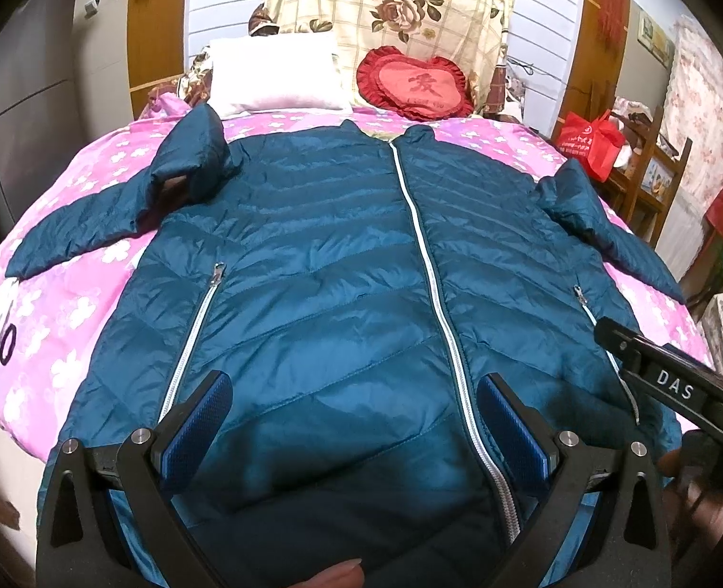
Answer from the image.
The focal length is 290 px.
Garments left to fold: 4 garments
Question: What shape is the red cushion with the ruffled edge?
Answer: The red cushion is heart-shaped.

Question: Is distance camera to the spot at [186, 126] smaller than 0.13 metres?
Answer: no

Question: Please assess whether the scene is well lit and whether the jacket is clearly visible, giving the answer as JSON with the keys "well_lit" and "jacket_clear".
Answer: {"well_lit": true, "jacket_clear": true}

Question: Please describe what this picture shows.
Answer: A blue quilted jacket with silver zips is spread out on a bed with a pink floral cover, with cushions behind it and two gripper jaws in the foreground.

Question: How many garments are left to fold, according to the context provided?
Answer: There are 4 garments left to fold.

Question: which is deeper the white pillow at [273, 75] or the red heart cushion at [416, 86]
Answer: red heart cushion

Question: What is the depth value of the spot at [409, 250] in metres? Number only.
Answer: 0.259

